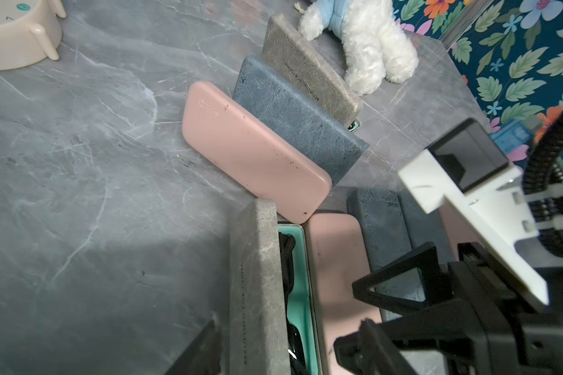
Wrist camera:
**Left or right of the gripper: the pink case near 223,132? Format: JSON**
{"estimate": "left"}

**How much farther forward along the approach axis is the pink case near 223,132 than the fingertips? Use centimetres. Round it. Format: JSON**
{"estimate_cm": 17}

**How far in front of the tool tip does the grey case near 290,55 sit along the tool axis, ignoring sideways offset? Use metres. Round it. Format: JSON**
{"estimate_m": 0.28}

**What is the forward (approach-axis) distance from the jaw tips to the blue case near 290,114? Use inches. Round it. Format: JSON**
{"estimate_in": 8}

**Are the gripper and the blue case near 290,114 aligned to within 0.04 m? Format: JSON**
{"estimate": false}

